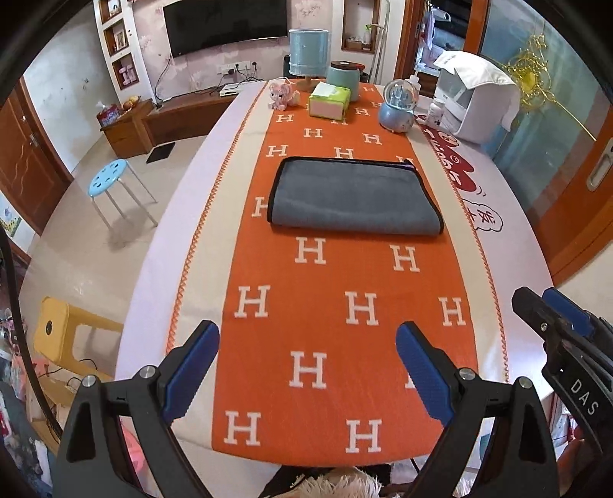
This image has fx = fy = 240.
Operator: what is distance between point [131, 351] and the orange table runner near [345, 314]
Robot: 0.330 meters
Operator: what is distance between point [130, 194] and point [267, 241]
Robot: 1.254 meters
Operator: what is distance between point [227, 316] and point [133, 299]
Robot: 0.177 meters
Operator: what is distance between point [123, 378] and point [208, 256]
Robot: 0.249 meters
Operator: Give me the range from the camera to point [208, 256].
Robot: 0.354 meters
